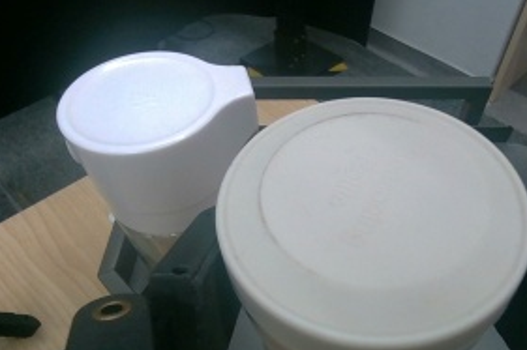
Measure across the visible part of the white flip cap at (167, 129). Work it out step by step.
True size ≈ 6.9 cm
Edge pixels: (97, 186), (245, 68)
Size in the image = √((245 − 97)² + (186 − 68)²) = 189 px
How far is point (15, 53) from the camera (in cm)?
128.0
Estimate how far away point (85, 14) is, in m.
1.39
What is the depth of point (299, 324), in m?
0.06
